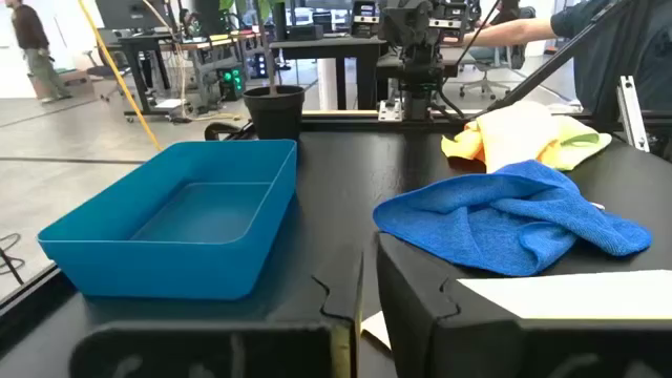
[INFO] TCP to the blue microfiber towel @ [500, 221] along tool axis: 253 mm
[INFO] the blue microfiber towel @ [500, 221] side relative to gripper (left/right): right
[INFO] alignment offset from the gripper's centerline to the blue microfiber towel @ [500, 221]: right 171 mm, then down 105 mm
